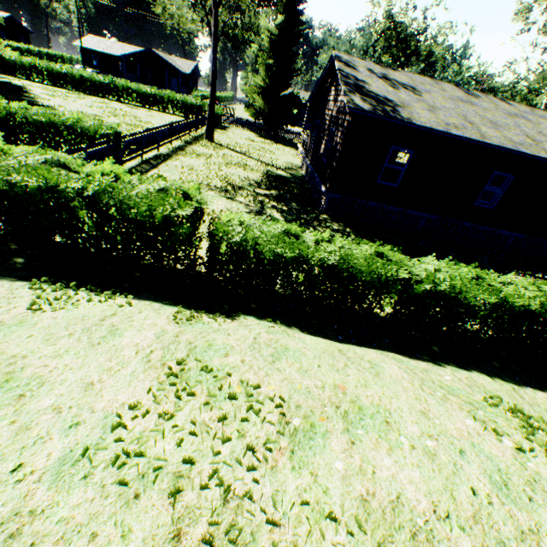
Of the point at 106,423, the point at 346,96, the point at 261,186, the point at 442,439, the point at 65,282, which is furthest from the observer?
the point at 261,186

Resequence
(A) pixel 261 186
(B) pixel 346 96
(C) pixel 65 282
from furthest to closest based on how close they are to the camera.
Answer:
(A) pixel 261 186 → (B) pixel 346 96 → (C) pixel 65 282

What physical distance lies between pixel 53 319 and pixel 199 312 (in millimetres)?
2256

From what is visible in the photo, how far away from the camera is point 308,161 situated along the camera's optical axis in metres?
18.7

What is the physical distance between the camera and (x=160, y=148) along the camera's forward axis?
683 inches

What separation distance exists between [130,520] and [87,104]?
109 feet

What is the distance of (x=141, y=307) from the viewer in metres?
5.01

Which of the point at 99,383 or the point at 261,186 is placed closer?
the point at 99,383

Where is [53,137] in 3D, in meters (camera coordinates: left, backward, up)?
(8.79, -10.92, 5.44)

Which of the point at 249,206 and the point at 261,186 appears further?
the point at 261,186

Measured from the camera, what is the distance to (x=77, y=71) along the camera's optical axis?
3089 centimetres

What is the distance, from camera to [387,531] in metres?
2.19

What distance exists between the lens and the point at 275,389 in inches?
133

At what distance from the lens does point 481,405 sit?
12.8 feet

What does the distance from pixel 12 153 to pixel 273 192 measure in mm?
10510

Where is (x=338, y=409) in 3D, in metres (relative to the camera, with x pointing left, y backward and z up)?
(-0.79, -3.29, -1.64)

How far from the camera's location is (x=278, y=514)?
7.22 feet

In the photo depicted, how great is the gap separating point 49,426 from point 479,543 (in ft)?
12.7

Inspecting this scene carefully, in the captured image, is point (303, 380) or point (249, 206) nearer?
point (303, 380)

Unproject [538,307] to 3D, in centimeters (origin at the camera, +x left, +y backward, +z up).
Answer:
(-589, -609, -75)

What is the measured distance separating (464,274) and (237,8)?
54.8 metres

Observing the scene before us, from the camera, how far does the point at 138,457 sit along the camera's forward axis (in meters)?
2.43

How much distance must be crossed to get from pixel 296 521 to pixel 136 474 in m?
1.37
